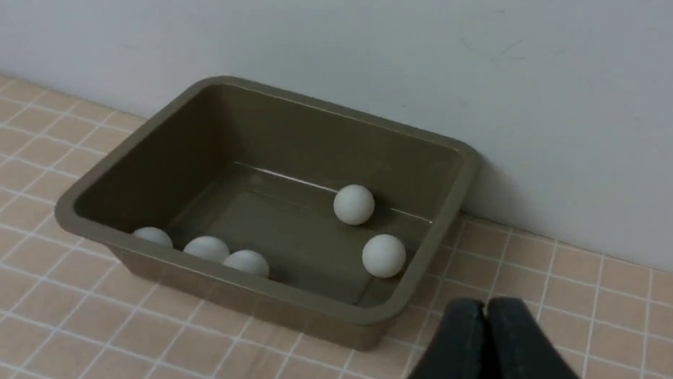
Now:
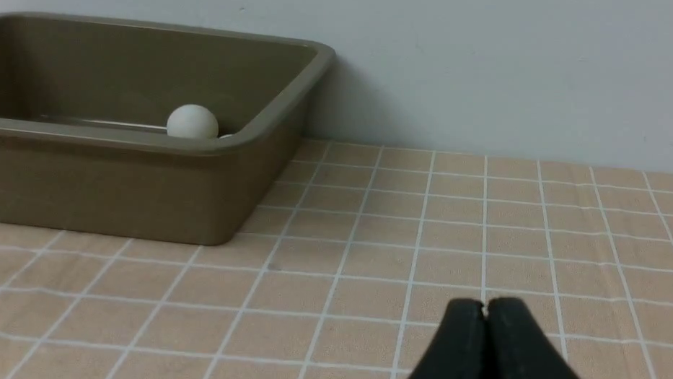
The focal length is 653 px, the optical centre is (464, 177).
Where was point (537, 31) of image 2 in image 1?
[671, 174]
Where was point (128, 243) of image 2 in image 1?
[299, 339]
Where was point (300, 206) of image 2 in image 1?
[433, 307]
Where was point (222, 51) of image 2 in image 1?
[380, 145]
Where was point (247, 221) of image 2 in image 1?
[390, 323]
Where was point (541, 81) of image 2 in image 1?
[667, 210]
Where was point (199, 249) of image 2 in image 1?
[352, 353]
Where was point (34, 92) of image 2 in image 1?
[227, 147]
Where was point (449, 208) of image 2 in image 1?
[559, 327]
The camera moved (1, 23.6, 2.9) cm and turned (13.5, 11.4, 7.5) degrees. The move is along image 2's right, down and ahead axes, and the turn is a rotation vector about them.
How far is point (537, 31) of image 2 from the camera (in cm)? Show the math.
In image 1: (671, 174)
Lens distortion: small
With the camera's turn undone = (671, 174) rotated by (-13.5, -11.4, -7.5) degrees = (546, 309)
Parallax in y = 309 − 31 = 278 px
Pixels from centre = 309 − 177 = 132 px
Depth = (focal length × move down − pixels from centre × move ahead) / parallax = (653 × 23.6 − 132 × 2.9) / 278 = (15410.8 − 382.8) / 278 = 15028 / 278 = 54.1 cm
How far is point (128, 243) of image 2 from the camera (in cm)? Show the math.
In image 1: (299, 339)
Lens distortion: small
With the camera's turn undone = (299, 339) rotated by (-13.5, -11.4, -7.5) degrees = (164, 571)
Parallax in y = 571 − 243 = 328 px
Pixels from centre = 571 − 177 = 394 px
Depth = (focal length × move down − pixels from centre × move ahead) / parallax = (653 × 23.6 − 394 × 2.9) / 328 = (15410.8 − 1142.6) / 328 = 14268.2 / 328 = 43.5 cm
